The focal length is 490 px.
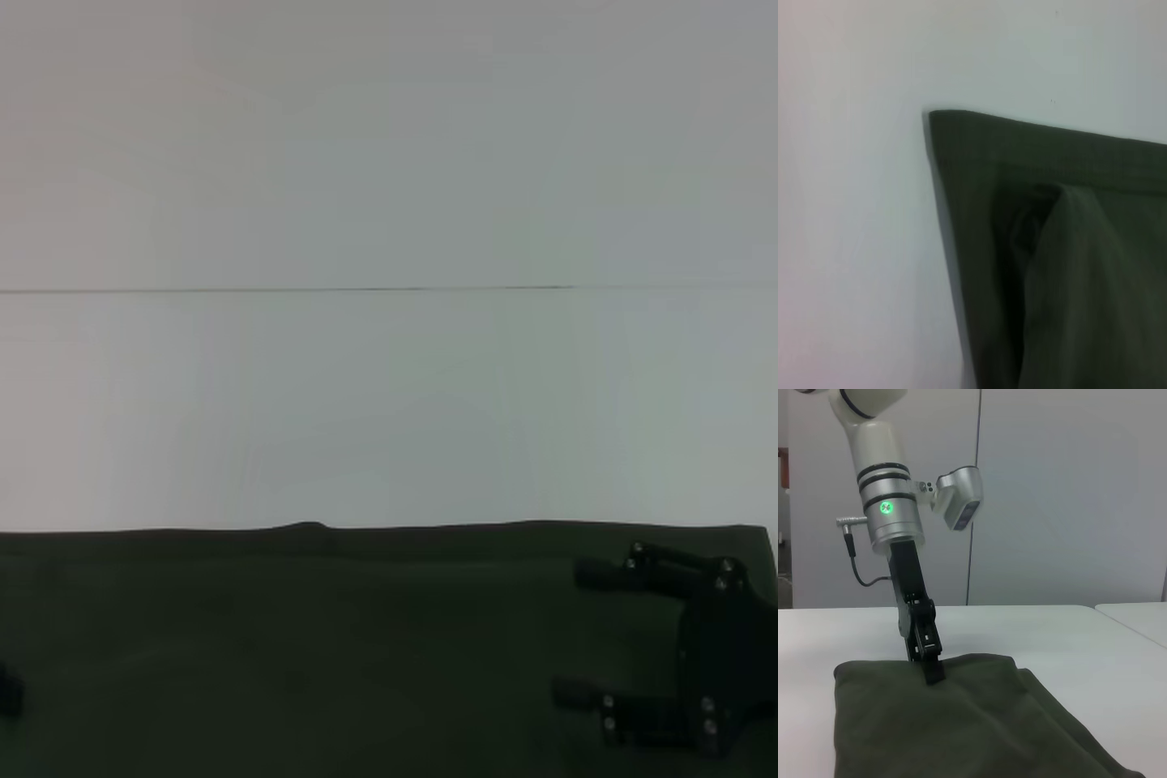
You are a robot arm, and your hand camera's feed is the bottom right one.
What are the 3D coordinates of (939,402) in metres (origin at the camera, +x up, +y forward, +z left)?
(0.344, 0.946, 0.062)

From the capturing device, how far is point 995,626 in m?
0.750

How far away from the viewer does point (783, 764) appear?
0.382m

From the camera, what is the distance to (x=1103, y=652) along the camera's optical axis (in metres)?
0.675

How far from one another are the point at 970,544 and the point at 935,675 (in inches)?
22.36

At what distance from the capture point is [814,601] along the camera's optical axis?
1.085m

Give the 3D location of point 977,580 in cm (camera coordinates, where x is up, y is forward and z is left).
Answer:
(0.6, 102.0, -1.1)

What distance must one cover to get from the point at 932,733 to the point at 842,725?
0.244ft

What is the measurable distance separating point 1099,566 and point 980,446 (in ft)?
1.099

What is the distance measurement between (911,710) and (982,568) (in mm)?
631

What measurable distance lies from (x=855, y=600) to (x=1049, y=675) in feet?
1.959

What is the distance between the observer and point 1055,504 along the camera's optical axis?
0.962 meters

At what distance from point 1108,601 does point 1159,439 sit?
1.065 feet

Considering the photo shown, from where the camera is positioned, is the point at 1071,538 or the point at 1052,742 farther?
the point at 1071,538

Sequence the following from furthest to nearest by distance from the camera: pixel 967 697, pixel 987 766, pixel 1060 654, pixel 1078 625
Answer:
pixel 1078 625, pixel 1060 654, pixel 967 697, pixel 987 766

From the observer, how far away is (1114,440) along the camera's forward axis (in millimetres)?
918

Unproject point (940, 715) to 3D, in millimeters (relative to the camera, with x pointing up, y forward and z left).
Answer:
(-106, 398, 26)

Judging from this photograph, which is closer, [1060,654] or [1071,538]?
[1060,654]

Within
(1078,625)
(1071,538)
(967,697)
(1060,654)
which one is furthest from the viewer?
(1071,538)

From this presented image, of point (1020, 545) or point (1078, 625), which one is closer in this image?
point (1078, 625)

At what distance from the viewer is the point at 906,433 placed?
0.965 meters

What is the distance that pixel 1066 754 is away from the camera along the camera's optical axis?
0.368 meters

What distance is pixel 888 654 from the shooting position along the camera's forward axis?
0.610 meters
